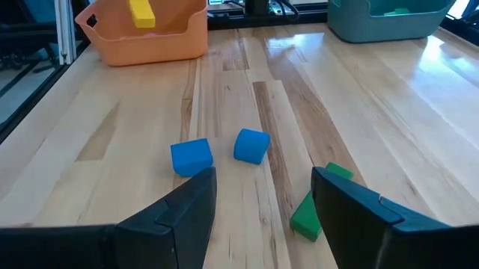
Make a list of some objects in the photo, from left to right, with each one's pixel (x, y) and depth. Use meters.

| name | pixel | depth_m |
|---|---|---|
| yellow block | [143, 16] | 0.304 |
| orange plastic basket | [179, 32] | 0.499 |
| blue cube | [189, 158] | 0.235 |
| blue cube | [251, 146] | 0.253 |
| green block | [304, 220] | 0.194 |
| teal plastic basket | [353, 21] | 0.423 |
| green block | [402, 10] | 0.507 |

